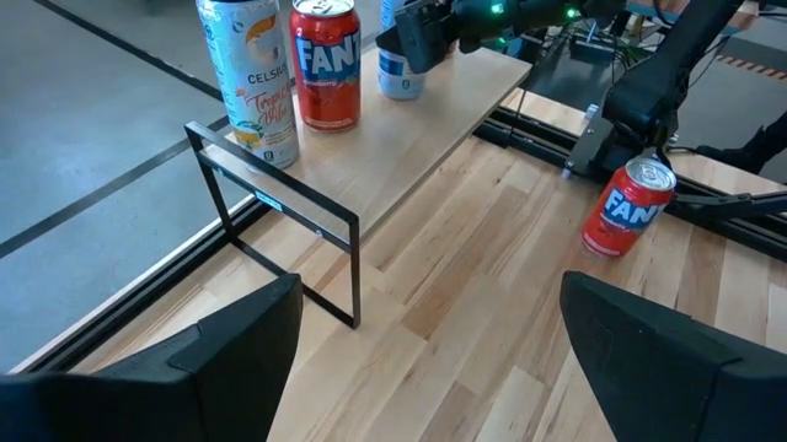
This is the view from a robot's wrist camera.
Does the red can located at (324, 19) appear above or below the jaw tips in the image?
In the image, the red can located at (324, 19) is above the jaw tips.
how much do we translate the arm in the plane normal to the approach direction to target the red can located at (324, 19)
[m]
To aim the arm at the red can located at (324, 19), jog it 0.073 m left and 0.105 m up.
